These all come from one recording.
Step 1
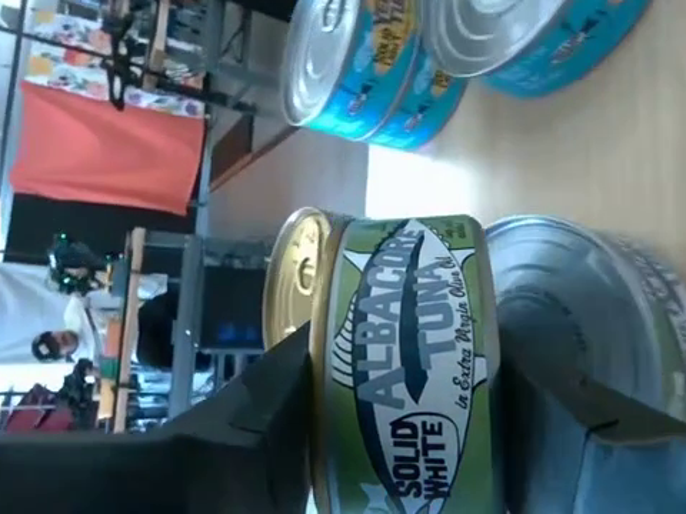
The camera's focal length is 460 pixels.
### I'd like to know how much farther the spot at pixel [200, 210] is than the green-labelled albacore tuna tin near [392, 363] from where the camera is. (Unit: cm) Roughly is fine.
About 453 cm

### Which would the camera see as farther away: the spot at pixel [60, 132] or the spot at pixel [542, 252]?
The spot at pixel [60, 132]

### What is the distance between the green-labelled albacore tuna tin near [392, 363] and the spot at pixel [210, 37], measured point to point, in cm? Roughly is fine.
About 356 cm

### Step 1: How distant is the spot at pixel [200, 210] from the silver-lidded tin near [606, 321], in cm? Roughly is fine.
About 475 cm

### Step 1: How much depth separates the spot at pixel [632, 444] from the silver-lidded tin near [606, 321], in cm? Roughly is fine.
About 7 cm

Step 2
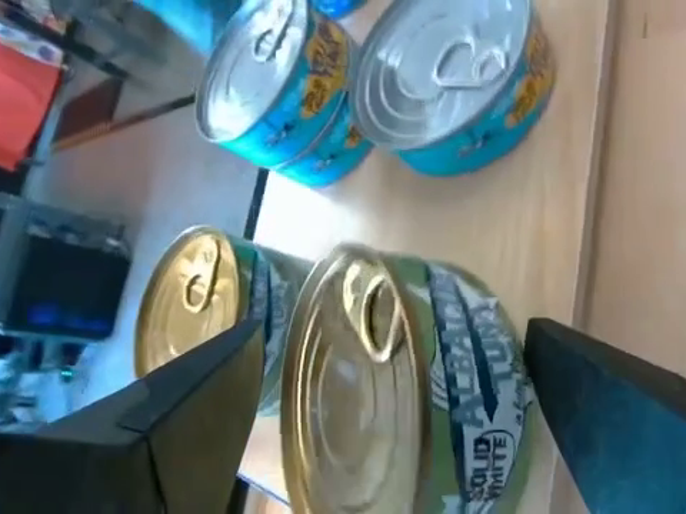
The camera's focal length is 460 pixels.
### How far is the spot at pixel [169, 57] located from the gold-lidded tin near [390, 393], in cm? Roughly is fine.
About 321 cm

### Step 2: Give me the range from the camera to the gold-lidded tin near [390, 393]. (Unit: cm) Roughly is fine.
About 12 cm

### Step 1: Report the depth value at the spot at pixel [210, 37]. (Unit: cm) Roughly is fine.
About 317 cm

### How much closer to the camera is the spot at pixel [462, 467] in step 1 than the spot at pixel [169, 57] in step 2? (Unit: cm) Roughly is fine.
280 cm

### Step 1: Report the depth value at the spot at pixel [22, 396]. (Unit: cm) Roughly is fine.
About 351 cm

